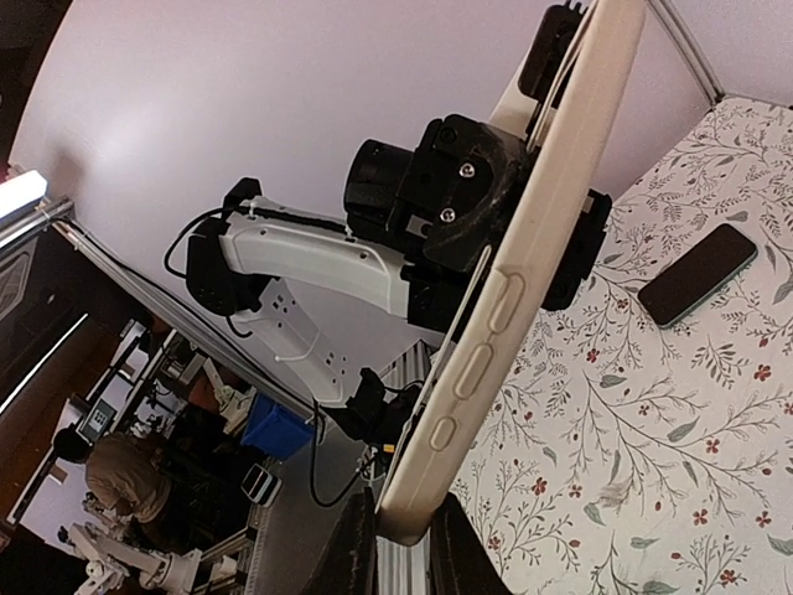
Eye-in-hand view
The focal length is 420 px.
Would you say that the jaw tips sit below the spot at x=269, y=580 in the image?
No.

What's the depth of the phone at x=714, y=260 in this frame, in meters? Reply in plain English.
Approximately 0.370 metres.

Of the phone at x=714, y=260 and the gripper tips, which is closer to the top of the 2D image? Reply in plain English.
The phone at x=714, y=260 is nearer the top of the 2D image than the gripper tips.

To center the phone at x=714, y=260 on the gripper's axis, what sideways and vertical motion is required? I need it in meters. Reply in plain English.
Aligning the claw with the phone at x=714, y=260 in the gripper's frame takes 0.344 metres to the right and 0.036 metres down.

